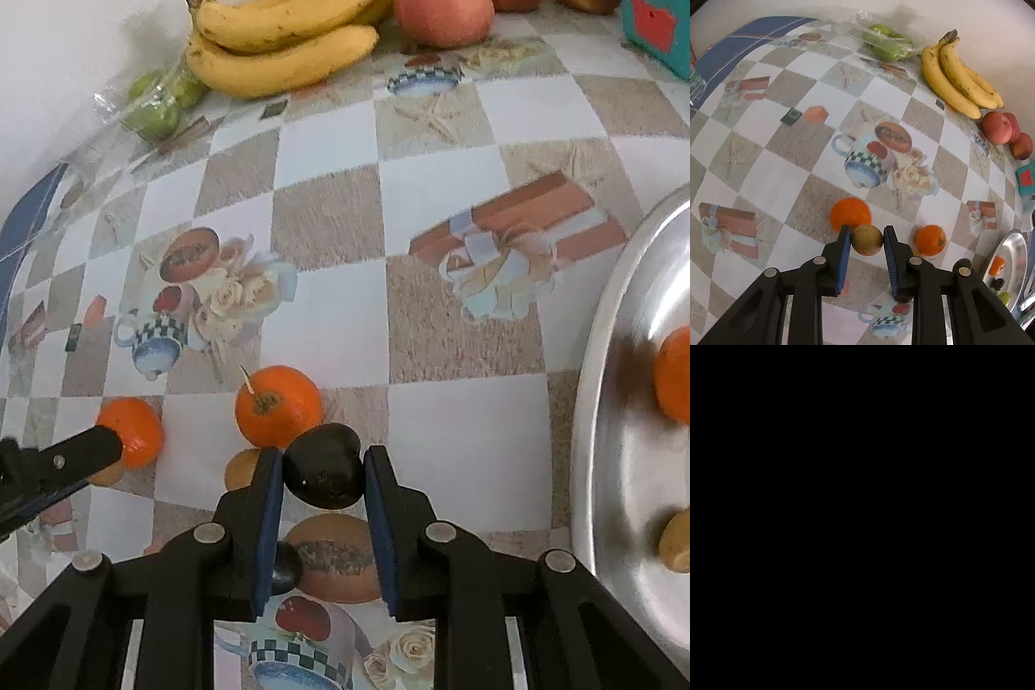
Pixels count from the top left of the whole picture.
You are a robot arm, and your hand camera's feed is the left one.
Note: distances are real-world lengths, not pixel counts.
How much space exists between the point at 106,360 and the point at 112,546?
5.08 inches

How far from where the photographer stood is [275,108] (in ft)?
0.853

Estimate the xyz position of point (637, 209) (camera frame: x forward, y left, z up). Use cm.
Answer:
(14.4, -14.0, 6.5)

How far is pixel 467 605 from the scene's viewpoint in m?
0.056

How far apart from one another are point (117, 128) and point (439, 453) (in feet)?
1.265

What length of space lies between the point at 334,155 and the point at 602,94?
0.568 feet

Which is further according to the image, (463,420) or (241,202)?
(241,202)

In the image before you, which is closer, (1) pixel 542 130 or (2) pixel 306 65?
(1) pixel 542 130

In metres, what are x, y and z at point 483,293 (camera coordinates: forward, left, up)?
(0.163, -0.060, 0.022)

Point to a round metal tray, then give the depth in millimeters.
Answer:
(614, 364), 113 millimeters

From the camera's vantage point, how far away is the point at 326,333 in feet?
0.607

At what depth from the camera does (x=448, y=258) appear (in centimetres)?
17.3

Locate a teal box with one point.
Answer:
(679, 13)

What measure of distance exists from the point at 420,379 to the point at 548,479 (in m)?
0.067

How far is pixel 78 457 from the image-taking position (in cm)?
13.0

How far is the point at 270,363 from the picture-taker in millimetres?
193

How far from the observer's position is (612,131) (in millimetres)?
159

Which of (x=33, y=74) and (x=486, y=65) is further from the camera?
(x=33, y=74)

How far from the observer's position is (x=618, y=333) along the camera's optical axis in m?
0.113
